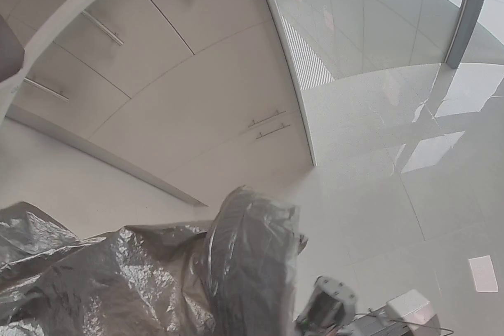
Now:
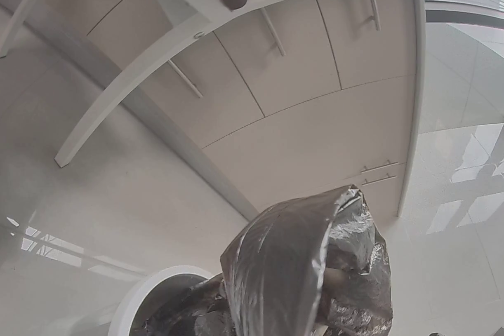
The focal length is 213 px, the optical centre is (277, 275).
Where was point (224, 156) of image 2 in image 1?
[110, 139]
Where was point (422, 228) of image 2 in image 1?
[338, 174]
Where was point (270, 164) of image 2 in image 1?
[155, 137]
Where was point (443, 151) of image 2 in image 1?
[366, 94]
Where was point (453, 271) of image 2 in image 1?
[372, 216]
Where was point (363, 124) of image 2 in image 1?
[232, 80]
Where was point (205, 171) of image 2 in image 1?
[103, 155]
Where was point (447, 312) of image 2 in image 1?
[366, 257]
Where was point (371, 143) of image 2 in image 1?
[249, 97]
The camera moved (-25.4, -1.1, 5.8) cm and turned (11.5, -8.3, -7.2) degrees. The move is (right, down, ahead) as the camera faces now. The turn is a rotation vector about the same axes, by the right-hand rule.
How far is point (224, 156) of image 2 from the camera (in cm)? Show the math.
Same point in image 1: (110, 139)
Lens distortion: too large to triangulate
Depth by eye ~ 63.2 cm
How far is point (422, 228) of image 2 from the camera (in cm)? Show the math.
Same point in image 1: (338, 174)
Lens distortion: too large to triangulate
Depth by eye ~ 101.5 cm
